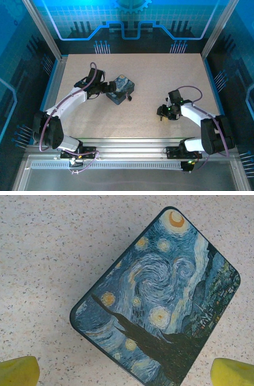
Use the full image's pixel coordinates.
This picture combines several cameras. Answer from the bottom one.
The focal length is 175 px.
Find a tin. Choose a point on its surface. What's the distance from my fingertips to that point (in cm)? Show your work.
Where the fingertips would meet: at (123, 367), depth ≈ 9.3 cm
Tin: at (157, 303), depth ≈ 17.5 cm
Forward = object depth - fingertip depth = 17.5 - 9.3 = 8.2 cm
Right of the fingertips ≈ 3.5 cm
Down from the fingertips ≈ -3.3 cm
Total distance = √(forward² + right² + down²) = √(8.2² + 3.5² + (-3.3)²) = 9.5 cm
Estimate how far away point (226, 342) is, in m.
0.28
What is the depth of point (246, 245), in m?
0.32
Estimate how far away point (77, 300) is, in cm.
22.8
